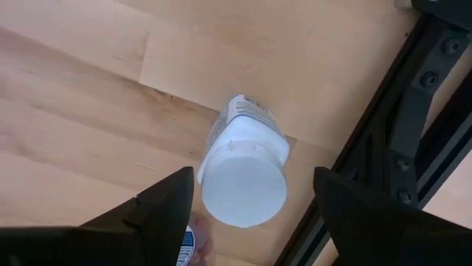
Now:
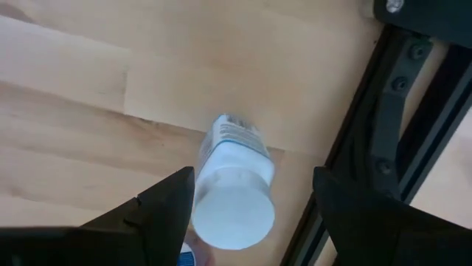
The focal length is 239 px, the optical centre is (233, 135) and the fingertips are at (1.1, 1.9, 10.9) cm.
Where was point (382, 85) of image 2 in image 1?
[410, 78]
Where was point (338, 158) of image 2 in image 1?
[353, 152]
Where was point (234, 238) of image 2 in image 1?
[243, 215]
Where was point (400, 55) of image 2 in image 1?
[433, 48]
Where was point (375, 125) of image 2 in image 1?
[397, 120]
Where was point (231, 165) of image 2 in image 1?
[246, 138]
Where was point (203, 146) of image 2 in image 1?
[217, 123]
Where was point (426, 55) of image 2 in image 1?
[462, 50]
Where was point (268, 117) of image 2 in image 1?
[285, 103]
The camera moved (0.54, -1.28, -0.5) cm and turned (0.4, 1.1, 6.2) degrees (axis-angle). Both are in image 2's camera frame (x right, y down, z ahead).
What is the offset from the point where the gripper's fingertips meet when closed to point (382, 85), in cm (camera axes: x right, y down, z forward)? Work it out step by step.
Match in image 1: (410, 78)
Lens distortion: small
Corrected for the turn = (410, 78) rotated by (-0.4, -1.1, -6.2) degrees = (396, 62)
Parallax in y = 62 - 85 = -23 px
Pixels from centre = 62 - 135 = -73 px
Depth = (focal length * move down - pixels from centre * move ahead) / parallax = (239 * (-1.28) - (-73) * (-0.5)) / (-23) = (-305.92 - 36.5) / (-23) = -342.42 / (-23) = 14.9 cm
Right of the camera = (x - centre x) * depth / focal length = (382 - 233) * 14.9 / 239 = 9.3 cm
Down from the camera = (y - centre y) * depth / focal length = (85 - 135) * 14.9 / 239 = -3.1 cm
From the fingertips = (right, down, depth) - fingertips = (9.3, -3.1, 14.9) - (1.1, 1.9, 10.9) = (8.2, -5.0, 4.0) cm
Would closing now pinch that exact spot? no
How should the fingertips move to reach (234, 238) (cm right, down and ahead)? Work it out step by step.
Match in image 1: (243, 215)
Lens distortion: small
Corrected for the turn = (243, 215) rotated by (-0.4, -1.1, -6.2) degrees = (247, 215)
Parallax in y = 215 - 238 = -23 px
Pixels from centre = 215 - 135 = 80 px
Depth = (focal length * move down - pixels from centre * move ahead) / parallax = (239 * (-1.28) - 80 * (-0.5)) / (-23) = (-305.92 - (-40)) / (-23) = -265.92 / (-23) = 11.6 cm
Right of the camera = (x - centre x) * depth / focal length = (234 - 233) * 11.6 / 239 = 0.0 cm
Down from the camera = (y - centre y) * depth / focal length = (238 - 135) * 11.6 / 239 = 5.0 cm
From the fingertips = (right, down, depth) - fingertips = (0.0, 5.0, 11.6) - (1.1, 1.9, 10.9) = (-1.1, 3.1, 0.7) cm
Would closing now pinch that exact spot? no
